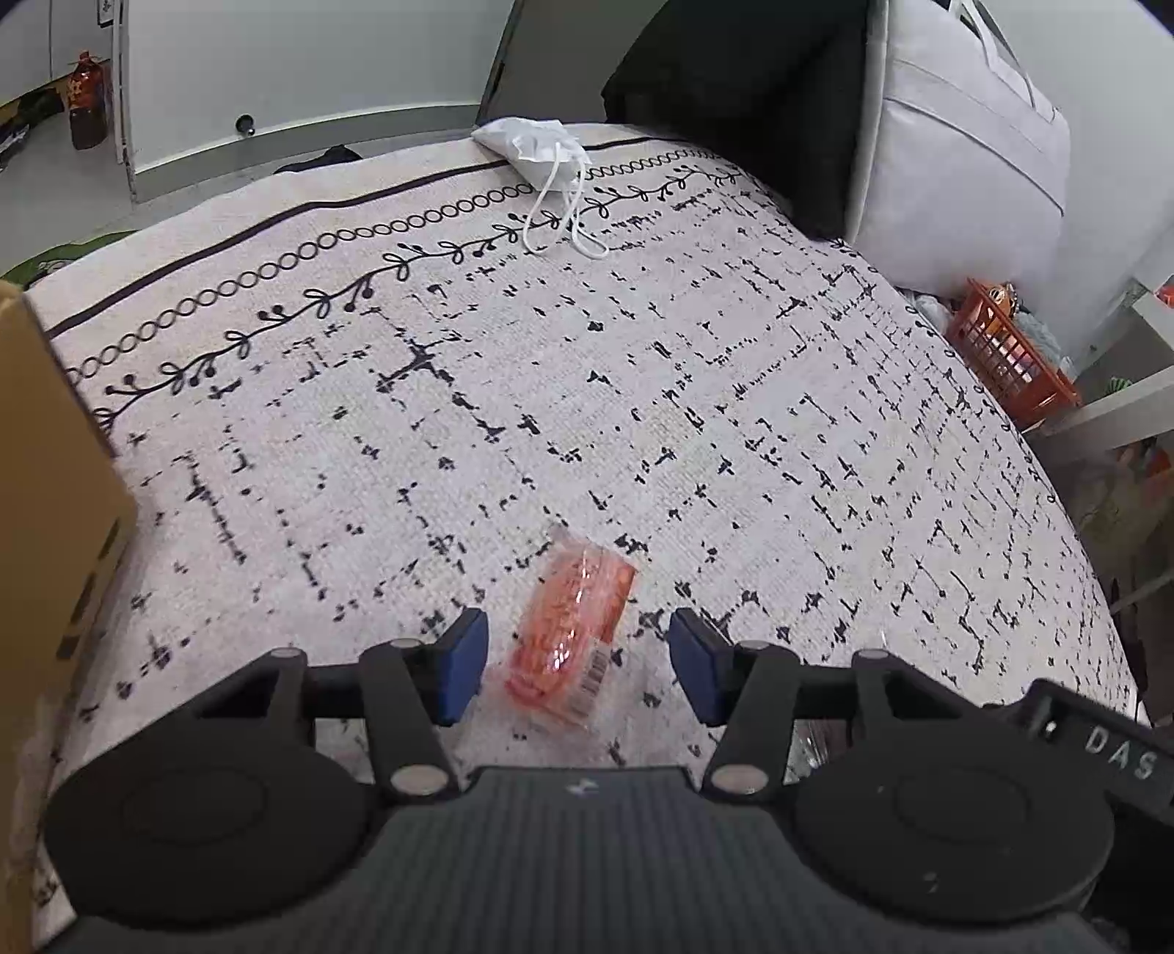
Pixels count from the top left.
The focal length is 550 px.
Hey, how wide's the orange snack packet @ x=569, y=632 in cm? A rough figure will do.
~3 centimetres.

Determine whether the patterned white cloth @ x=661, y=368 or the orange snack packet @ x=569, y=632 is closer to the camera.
The orange snack packet.

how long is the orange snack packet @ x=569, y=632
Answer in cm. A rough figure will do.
~6 centimetres.

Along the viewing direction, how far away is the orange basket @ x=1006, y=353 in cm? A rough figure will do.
~35 centimetres.

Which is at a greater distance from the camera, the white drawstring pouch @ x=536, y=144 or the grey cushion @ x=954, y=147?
The grey cushion.

